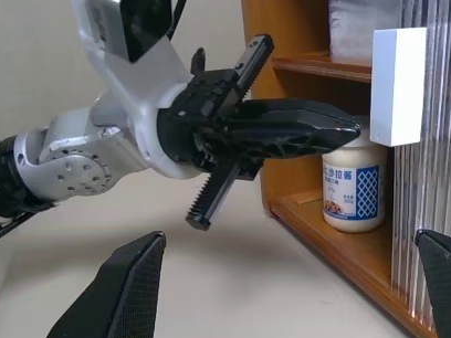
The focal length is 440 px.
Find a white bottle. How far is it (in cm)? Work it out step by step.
Position in the image: (354, 170)
Opposite edges: (323, 178), (385, 178)
Size in the image = 385 − 323 = 62 px
True size ≈ 5.0 cm
Distance from the camera = focal length × true size / size in the image = 440 × 5.0 / 62 = 35.5 cm
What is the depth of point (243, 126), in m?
0.226
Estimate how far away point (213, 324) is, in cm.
31.3
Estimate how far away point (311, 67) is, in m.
0.329
